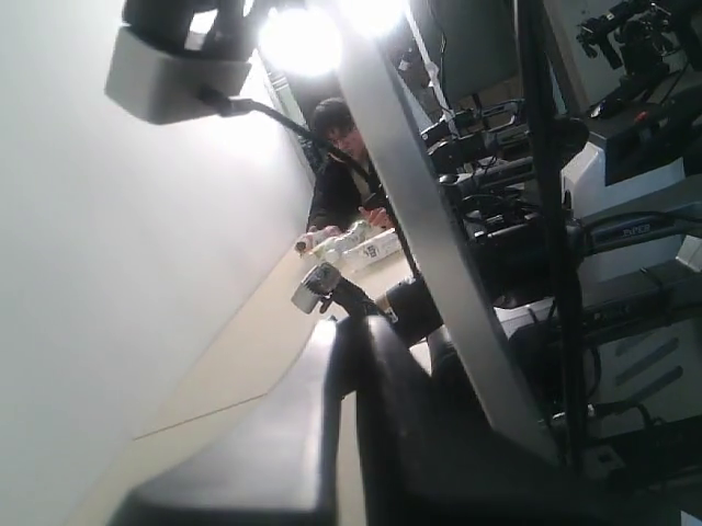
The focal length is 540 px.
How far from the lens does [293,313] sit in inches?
54.44

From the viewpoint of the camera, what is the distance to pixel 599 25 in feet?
5.131

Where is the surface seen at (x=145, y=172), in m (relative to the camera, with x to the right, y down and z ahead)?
(-0.535, -0.174, 1.427)

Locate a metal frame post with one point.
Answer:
[439, 251]

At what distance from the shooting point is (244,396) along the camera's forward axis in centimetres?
104.9

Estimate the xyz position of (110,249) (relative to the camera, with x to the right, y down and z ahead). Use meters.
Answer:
(-0.528, 0.024, 1.204)

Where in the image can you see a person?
[343,168]

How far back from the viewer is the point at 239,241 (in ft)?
5.859

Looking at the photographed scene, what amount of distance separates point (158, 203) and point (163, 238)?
10.0 cm

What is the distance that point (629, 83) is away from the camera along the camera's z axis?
1.549 meters

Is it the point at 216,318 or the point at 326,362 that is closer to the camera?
the point at 326,362

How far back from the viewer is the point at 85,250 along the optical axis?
1.133m

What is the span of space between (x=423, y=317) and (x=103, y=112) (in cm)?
115.4

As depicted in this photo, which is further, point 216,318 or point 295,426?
point 216,318

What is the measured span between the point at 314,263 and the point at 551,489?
1.731 m

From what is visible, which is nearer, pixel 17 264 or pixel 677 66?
pixel 17 264

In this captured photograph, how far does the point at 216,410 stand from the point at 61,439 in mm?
262

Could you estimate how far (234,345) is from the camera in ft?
4.457

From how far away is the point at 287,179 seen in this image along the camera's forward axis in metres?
2.444
